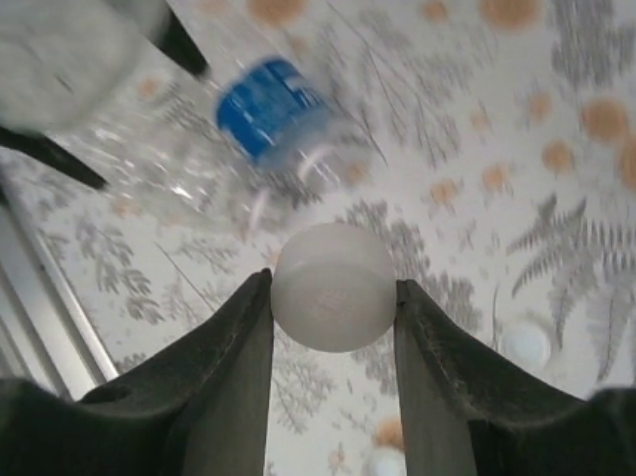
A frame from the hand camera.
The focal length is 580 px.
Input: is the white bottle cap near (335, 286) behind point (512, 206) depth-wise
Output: No.
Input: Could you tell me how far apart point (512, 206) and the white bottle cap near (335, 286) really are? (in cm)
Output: 27.1 centimetres.
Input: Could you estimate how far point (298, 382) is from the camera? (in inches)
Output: 15.5 inches.
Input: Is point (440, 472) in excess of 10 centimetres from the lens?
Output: No.
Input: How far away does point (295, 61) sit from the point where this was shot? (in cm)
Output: 43.0 centimetres.
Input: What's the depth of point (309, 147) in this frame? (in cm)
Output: 37.7 centimetres.
